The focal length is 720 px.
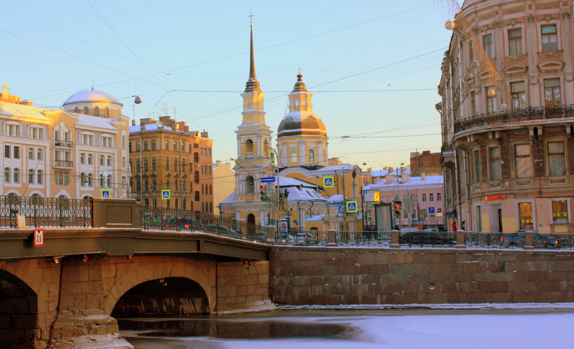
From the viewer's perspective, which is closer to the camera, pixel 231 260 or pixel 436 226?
pixel 231 260

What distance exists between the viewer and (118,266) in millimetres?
25453

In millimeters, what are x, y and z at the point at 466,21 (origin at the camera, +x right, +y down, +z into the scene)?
(9772, -8302, 39406)

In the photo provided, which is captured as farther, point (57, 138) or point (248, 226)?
point (57, 138)

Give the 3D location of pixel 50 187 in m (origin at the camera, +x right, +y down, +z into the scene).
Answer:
(-22.88, 1.25, 70.06)

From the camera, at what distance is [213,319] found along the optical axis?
1225 inches

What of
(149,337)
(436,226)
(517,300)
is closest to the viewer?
(149,337)

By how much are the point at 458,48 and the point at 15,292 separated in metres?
31.0

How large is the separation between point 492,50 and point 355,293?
15.4m

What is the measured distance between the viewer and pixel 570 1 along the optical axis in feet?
122

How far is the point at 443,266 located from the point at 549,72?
489 inches

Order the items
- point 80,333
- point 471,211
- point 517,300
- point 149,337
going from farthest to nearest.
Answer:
point 471,211 > point 517,300 > point 149,337 > point 80,333

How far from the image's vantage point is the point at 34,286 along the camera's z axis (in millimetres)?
21984

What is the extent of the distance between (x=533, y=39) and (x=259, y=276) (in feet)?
61.2

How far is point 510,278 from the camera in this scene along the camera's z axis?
3197 cm

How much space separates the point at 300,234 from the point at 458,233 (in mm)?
8418

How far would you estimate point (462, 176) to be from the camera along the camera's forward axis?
155 feet

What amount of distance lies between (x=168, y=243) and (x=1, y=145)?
144ft

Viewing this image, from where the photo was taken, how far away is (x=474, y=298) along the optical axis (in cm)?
3228

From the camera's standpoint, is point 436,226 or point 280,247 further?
point 436,226

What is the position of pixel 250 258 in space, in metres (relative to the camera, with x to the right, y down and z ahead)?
(-1.65, 3.82, 33.06)

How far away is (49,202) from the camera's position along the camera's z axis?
21.8 m

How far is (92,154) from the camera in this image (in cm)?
7531
